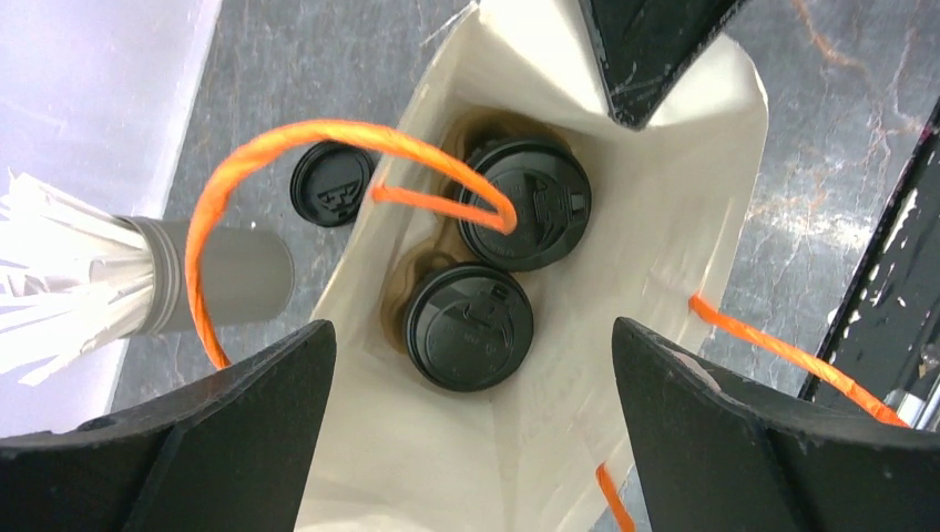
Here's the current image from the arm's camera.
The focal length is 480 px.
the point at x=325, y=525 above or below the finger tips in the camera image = below
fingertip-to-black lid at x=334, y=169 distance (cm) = 39.5
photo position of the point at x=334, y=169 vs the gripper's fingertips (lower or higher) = higher
